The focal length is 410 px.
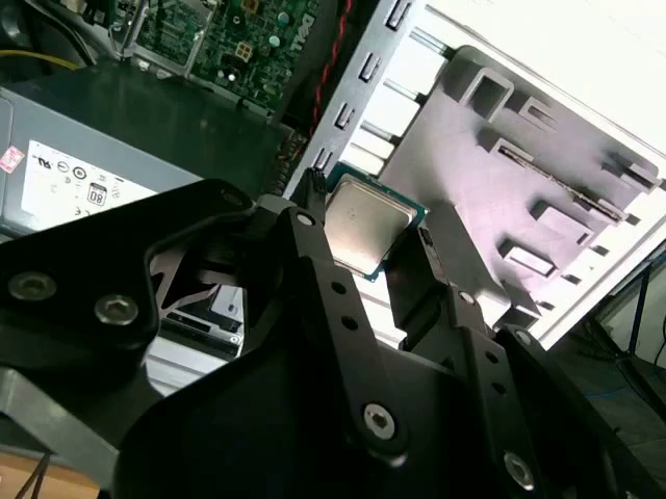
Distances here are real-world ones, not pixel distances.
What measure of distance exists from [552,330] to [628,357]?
0.918m

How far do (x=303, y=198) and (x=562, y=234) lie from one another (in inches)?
13.60

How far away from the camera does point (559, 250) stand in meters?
0.401

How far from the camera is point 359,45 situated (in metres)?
0.164

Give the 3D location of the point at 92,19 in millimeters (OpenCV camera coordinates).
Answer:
(-170, -162, 288)

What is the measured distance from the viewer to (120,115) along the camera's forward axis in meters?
0.221

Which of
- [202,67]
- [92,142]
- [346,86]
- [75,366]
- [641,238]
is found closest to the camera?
[75,366]

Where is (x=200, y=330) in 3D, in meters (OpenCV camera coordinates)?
(-0.079, 0.050, 0.248)

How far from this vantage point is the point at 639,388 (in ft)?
3.656

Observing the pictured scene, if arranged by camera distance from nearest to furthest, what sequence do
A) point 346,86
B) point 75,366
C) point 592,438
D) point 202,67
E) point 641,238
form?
point 75,366
point 592,438
point 346,86
point 202,67
point 641,238

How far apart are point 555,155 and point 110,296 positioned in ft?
1.237

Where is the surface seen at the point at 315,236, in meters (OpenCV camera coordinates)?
(-0.004, -0.003, 0.107)

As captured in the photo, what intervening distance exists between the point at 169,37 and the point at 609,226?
1.390ft

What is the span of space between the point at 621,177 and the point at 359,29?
28.7cm

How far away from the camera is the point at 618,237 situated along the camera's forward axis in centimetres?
40.2

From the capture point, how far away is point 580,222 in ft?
1.232

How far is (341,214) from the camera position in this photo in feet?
0.477

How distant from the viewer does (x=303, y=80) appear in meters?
0.184

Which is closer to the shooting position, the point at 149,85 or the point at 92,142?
the point at 92,142

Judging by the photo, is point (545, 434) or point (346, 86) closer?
point (545, 434)

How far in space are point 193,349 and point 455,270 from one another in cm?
18.7

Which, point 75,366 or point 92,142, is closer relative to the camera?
point 75,366

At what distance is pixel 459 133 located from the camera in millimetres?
346
